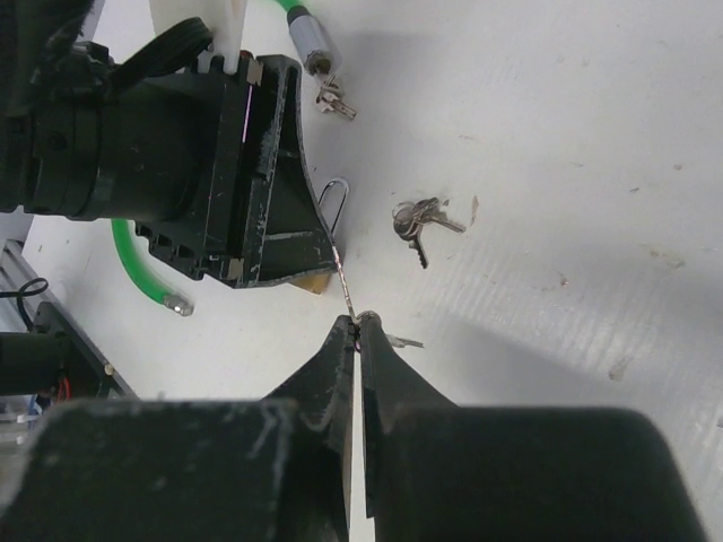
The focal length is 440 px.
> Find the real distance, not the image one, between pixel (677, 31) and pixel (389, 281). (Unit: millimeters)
171 millimeters
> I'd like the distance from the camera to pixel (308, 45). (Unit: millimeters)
286 millimeters
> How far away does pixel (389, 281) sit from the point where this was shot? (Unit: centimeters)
24.7 centimeters
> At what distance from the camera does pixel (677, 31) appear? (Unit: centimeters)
18.3 centimeters
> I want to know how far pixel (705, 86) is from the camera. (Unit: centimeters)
17.4 centimeters
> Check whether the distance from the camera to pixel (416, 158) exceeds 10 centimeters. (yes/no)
yes
